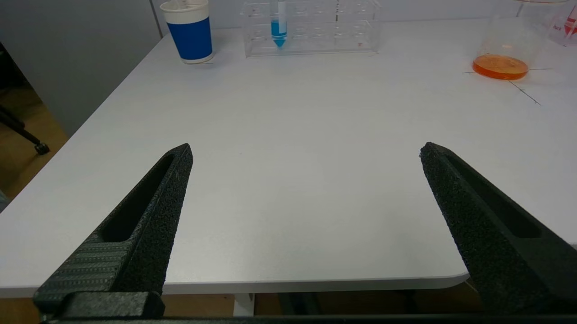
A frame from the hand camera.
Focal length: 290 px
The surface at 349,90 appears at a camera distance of 16.4 in.
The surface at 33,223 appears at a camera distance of 10.7 in.
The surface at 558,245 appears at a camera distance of 2.7 in.
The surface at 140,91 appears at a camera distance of 17.9 in.
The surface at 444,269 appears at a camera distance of 8.4 in.
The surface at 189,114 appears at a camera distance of 15.5 in.
